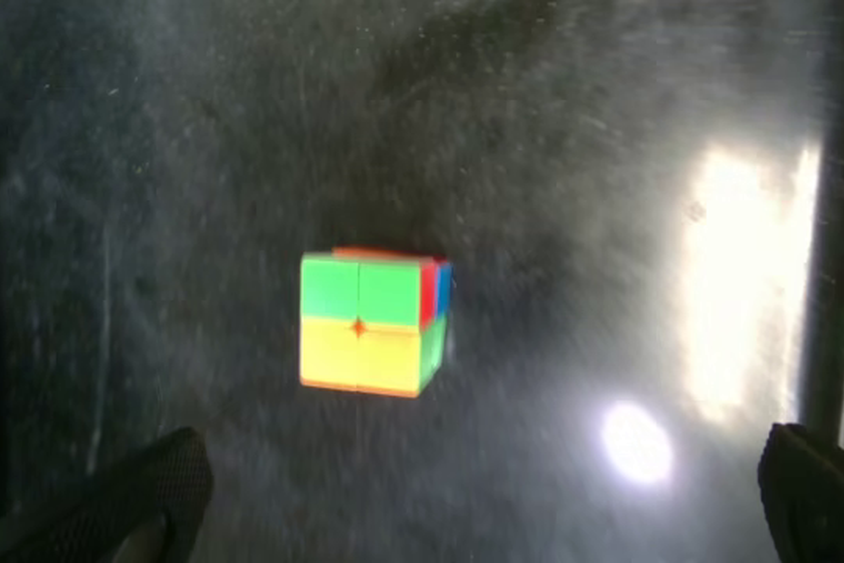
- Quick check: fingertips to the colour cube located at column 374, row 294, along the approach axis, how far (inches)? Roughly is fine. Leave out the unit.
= 4
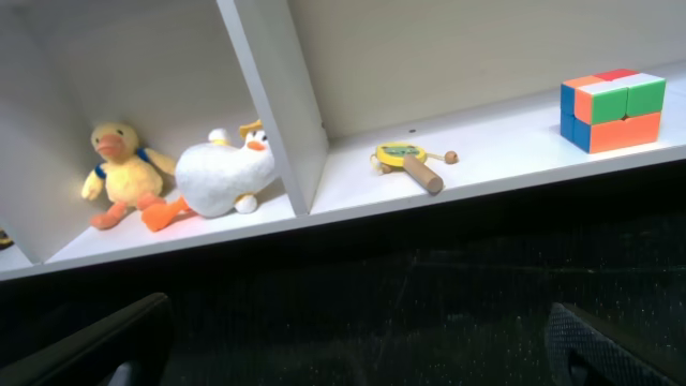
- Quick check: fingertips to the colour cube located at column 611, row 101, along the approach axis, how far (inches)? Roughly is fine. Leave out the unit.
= 8
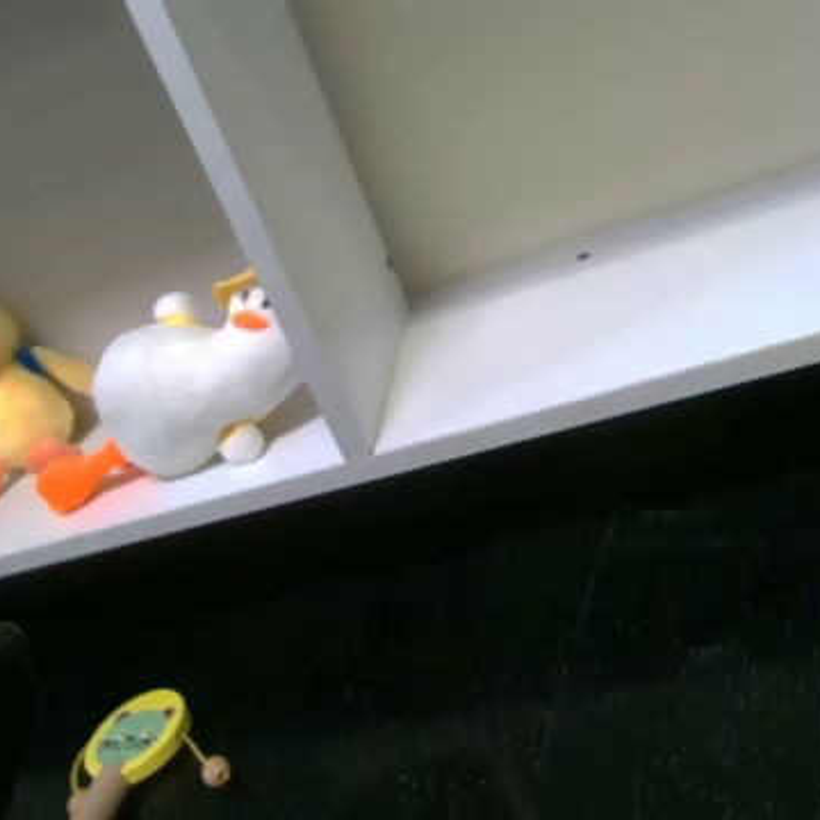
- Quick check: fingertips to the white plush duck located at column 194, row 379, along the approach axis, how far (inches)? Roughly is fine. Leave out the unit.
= 10
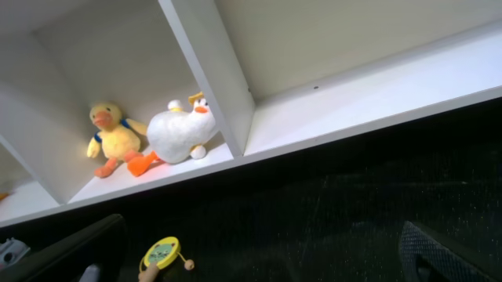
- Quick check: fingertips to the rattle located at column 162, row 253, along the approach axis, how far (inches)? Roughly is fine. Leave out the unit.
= 6
